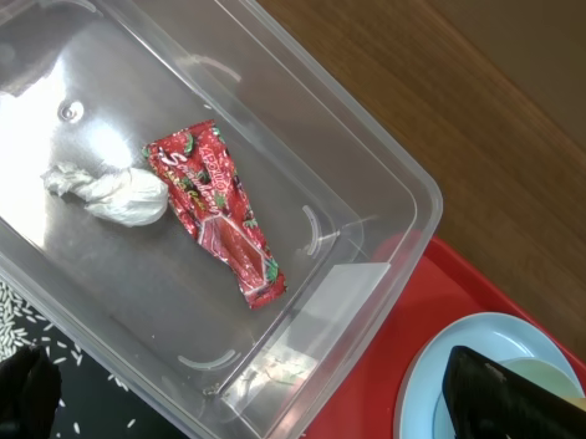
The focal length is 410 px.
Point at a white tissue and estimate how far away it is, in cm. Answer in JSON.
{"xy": [125, 197], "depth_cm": 24.5}
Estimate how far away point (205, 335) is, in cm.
27.7
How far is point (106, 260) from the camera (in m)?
0.269
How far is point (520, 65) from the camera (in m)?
0.427
